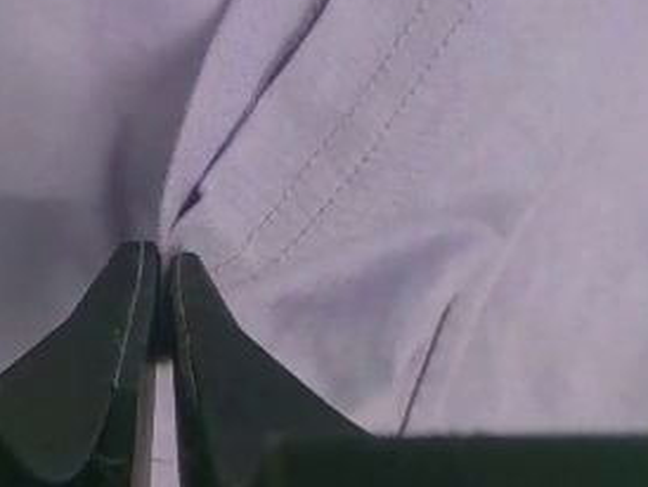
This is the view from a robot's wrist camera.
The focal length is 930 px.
Pixel (497, 362) is how far from the camera?
[A] 22.7 centimeters
[B] 13.3 centimeters
Answer:
A
Pixel (206, 343) — depth?
[A] 6.8 centimeters
[B] 10.2 centimeters
[C] 22.8 centimeters
[D] 15.2 centimeters
Answer:
B
Which has the larger depth value, pixel (251, 254) or pixel (178, 270)?
[A] pixel (251, 254)
[B] pixel (178, 270)
Answer:
A
Depth reading at pixel (355, 112)?
[A] 4.7 centimeters
[B] 17.1 centimeters
[C] 7.3 centimeters
[D] 11.2 centimeters
Answer:
B
